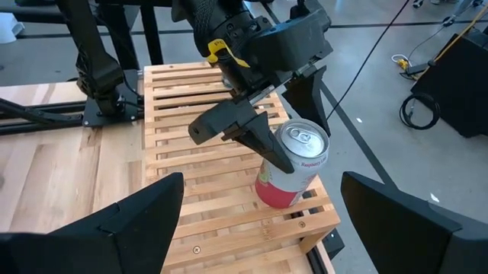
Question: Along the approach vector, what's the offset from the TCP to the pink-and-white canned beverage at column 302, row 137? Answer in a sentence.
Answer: The approach-axis offset between the TCP and the pink-and-white canned beverage at column 302, row 137 is 159 millimeters.

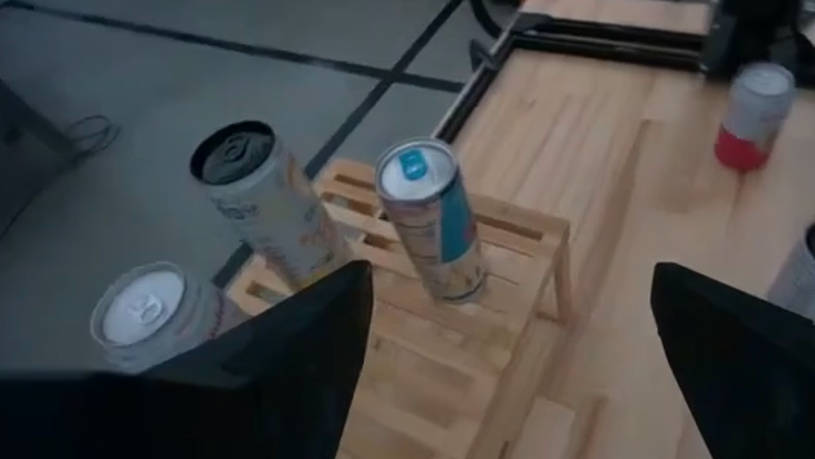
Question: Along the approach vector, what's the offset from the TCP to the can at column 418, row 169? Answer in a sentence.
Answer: The approach-axis offset between the TCP and the can at column 418, row 169 is 188 millimeters.

